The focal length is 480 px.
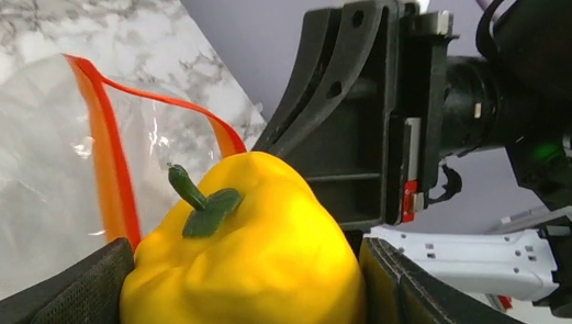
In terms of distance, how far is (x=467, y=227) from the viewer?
78.7 centimetres

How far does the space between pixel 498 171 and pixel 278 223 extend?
26.89 inches

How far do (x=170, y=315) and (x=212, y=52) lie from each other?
593 mm

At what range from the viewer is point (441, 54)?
0.21 meters

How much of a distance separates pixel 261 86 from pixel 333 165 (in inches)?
21.89

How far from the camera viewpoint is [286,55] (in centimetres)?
71.8

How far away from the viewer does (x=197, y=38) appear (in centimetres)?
65.1

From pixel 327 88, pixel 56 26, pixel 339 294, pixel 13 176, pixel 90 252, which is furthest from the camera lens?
pixel 56 26

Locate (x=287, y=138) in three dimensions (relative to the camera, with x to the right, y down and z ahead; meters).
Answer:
(0.000, -0.010, 0.204)

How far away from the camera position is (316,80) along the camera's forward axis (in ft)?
0.73

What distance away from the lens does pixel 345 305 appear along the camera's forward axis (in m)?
0.12

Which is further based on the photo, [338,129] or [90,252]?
[90,252]

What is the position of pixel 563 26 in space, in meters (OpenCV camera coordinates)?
(0.128, -0.062, 0.225)

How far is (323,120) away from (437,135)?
5.5 cm

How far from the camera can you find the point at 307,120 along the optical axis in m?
0.20

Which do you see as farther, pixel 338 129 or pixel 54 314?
pixel 338 129

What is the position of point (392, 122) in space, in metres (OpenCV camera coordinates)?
(0.047, -0.017, 0.213)

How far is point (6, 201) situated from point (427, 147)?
31.1cm

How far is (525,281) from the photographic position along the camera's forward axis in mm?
462

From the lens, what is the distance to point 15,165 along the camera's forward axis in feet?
1.22

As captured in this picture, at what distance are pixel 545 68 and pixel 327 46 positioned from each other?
110 millimetres

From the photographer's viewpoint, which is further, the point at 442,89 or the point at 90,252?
the point at 90,252

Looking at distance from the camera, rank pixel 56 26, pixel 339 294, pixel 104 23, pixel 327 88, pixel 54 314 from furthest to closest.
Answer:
1. pixel 104 23
2. pixel 56 26
3. pixel 327 88
4. pixel 339 294
5. pixel 54 314
